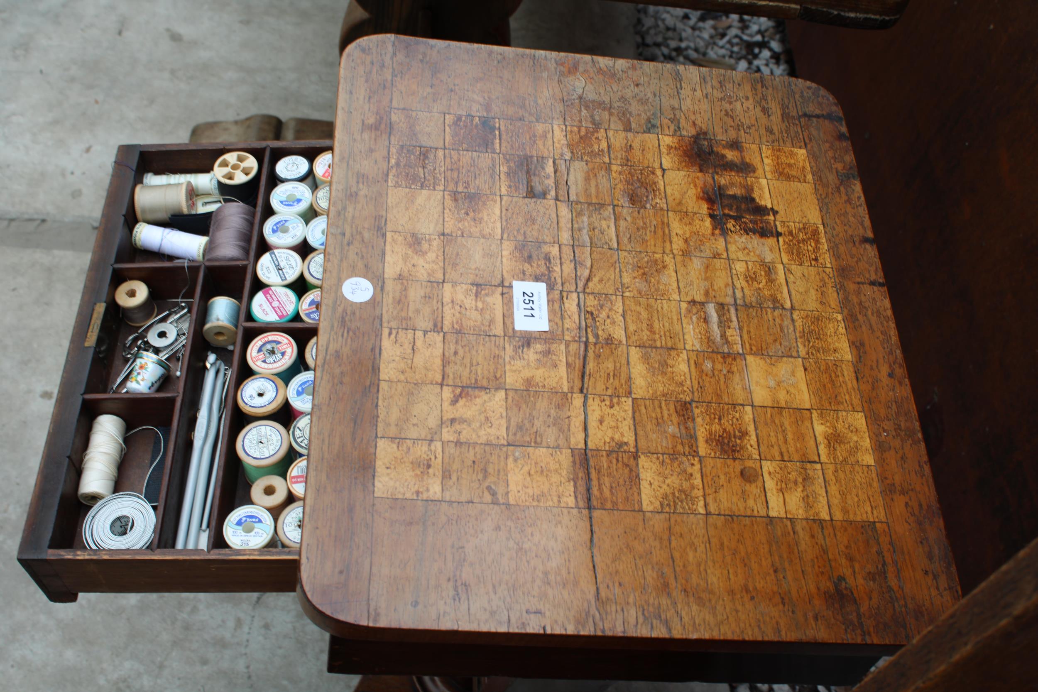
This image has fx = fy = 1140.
Q1. Would you say the green thread spool @ (264, 449) lies more than 400 millimetres from where the camera is?
A1. Yes

Q2. Could you estimate how far the sewing thread spool @ (102, 458) is from the camera? No need to be exact. Spell it out.
A2. Seven hundred seventy-four millimetres

Q3. Estimate the distance between the camera and the coiled measuring tape @ (119, 523). No need to be exact. Spell it out.
A3. Seven hundred fifty-nine millimetres

Q4. If I'm looking through this camera, how far away is the surface at (163, 305)? No need to be exact. Spell it out.
A4. Eight hundred seventy-seven millimetres

Q5. I want to know how far the surface at (679, 566) is from the camera. No need to be exact. Spell it out.
A5. Five hundred thirty-three millimetres

Q6. the depth at the surface at (765, 113)? No need to be exact. Spell it out.
A6. Six hundred sixty-six millimetres

Q7. How distant is the sewing thread spool @ (102, 458) from the green thread spool @ (264, 449)? No need to be exact. Spell it out.
A7. One hundred eight millimetres

Q8. Measure the straight-line distance from the coiled measuring tape @ (119, 523) to the surface at (476, 436). No need to be exact. Spell it out.
A8. Three hundred thirty-one millimetres

